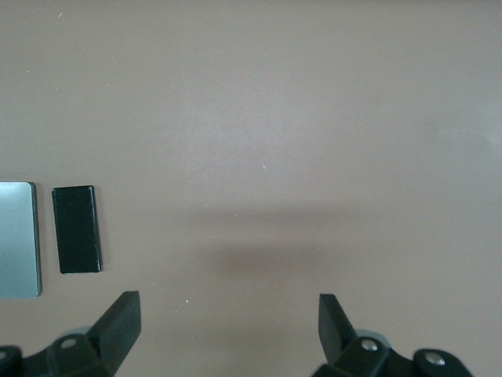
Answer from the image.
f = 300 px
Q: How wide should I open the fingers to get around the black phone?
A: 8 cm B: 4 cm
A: A
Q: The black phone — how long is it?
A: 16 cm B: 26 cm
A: A
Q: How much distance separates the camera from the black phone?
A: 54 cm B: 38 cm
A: A
